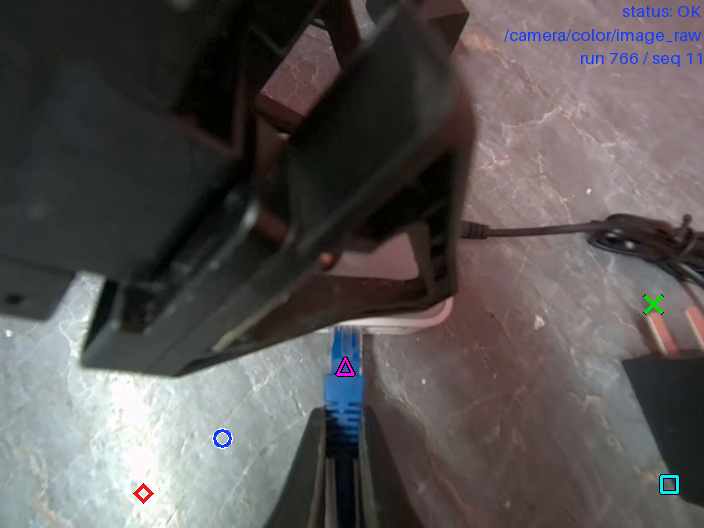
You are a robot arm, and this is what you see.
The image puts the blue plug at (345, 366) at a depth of 4 inches.
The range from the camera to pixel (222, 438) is 4 inches.
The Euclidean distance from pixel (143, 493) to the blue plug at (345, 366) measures 3 inches.
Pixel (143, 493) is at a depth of 4 inches.
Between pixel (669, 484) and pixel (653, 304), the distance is 3 inches.
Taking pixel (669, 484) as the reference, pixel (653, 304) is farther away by 1 inch.
